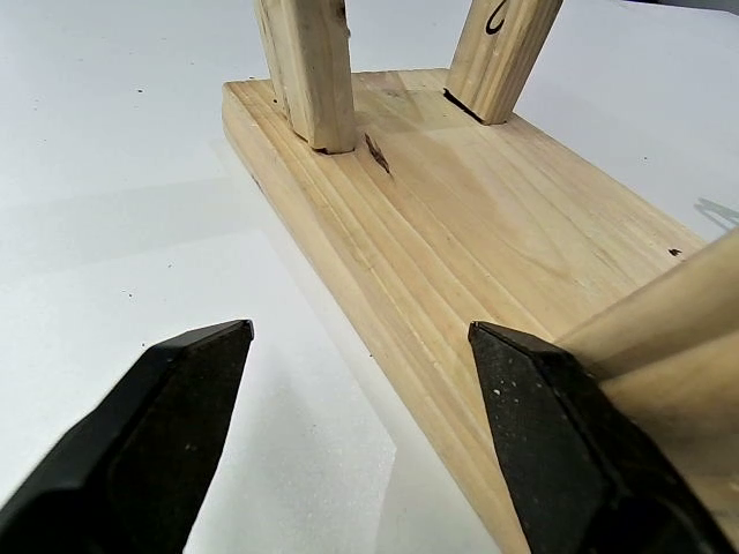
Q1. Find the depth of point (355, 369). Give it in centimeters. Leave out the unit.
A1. 13.3

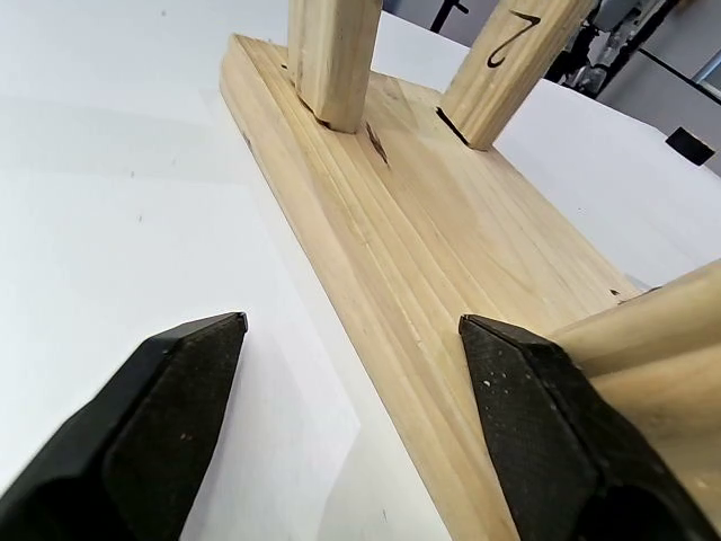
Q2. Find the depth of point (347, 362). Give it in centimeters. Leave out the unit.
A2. 11.3

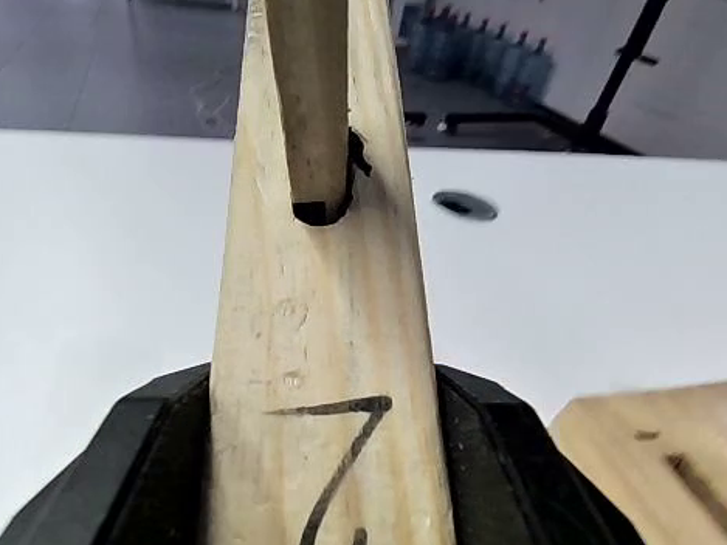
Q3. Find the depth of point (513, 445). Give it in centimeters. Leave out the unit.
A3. 6.5

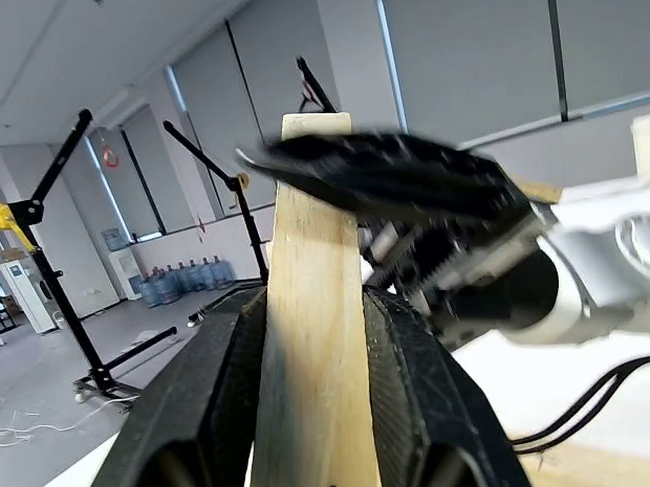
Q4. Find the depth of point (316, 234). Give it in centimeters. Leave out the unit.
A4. 10.2

